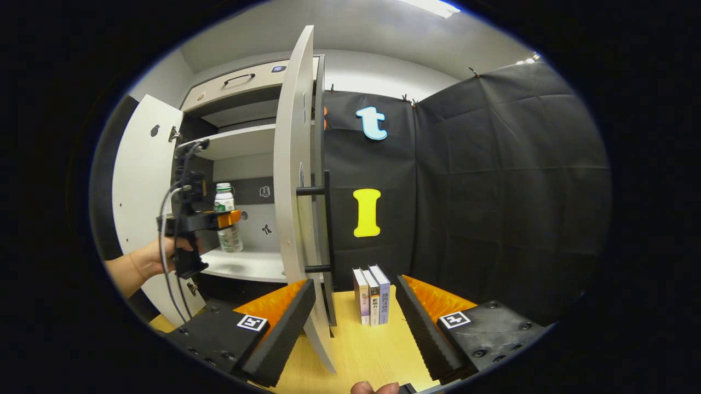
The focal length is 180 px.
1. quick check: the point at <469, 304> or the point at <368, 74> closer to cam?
The point at <469, 304>
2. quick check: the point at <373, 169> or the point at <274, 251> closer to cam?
The point at <274, 251>
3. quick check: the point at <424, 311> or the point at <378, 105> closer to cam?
The point at <424, 311>
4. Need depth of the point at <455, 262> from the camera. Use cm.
78.9 cm
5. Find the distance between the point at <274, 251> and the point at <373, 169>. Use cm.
75.4 cm
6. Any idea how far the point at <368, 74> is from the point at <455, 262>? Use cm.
162.4 cm
